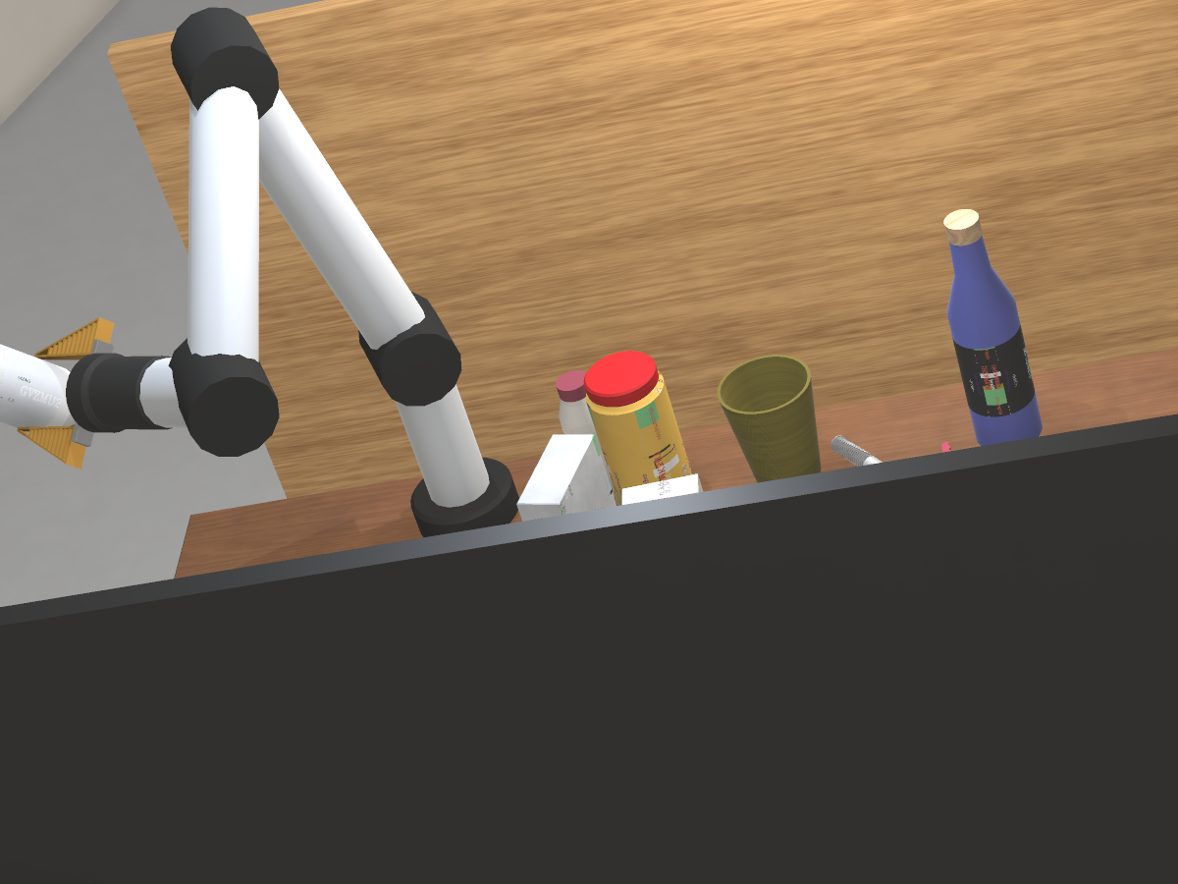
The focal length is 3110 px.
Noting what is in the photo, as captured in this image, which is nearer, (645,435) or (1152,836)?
(1152,836)

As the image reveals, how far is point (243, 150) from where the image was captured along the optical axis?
8.297ft

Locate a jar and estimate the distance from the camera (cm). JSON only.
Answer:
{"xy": [634, 420], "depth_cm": 273.2}

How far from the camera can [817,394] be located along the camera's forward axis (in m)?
3.211

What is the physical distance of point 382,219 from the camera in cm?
311.2

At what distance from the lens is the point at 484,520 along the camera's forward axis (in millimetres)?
2828

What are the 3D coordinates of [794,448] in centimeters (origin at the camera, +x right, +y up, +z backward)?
(18.2, -0.6, -275.0)

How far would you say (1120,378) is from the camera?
9.158 feet

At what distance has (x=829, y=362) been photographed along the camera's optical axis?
10.450 feet

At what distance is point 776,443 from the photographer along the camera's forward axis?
2.740m

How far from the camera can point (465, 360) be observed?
10.543 ft

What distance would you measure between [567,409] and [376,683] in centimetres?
75.4

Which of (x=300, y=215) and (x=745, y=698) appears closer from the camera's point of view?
(x=745, y=698)

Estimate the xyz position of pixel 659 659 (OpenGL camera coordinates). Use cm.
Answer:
(4.6, -14.4, -205.7)

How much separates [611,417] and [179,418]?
417 millimetres

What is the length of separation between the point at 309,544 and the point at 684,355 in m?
0.492

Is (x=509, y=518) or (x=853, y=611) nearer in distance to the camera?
(x=853, y=611)

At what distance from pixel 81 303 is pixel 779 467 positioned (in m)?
2.301
